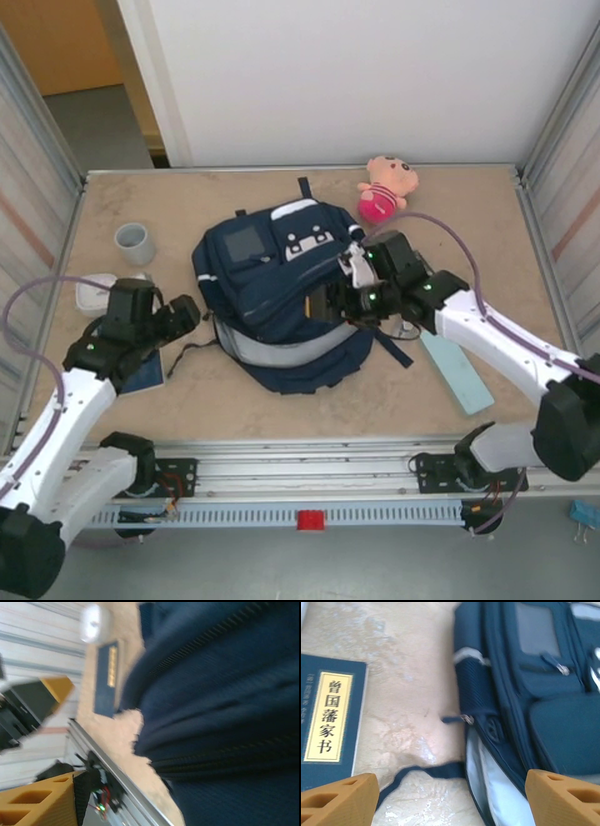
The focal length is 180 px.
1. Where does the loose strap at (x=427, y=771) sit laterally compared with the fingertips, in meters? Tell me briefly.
Approximately 0.030 m to the left.
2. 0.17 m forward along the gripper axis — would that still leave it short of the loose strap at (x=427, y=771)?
nope
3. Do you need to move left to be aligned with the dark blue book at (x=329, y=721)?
yep
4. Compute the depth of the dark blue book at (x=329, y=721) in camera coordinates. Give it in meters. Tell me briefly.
Roughly 0.187 m from the viewpoint.
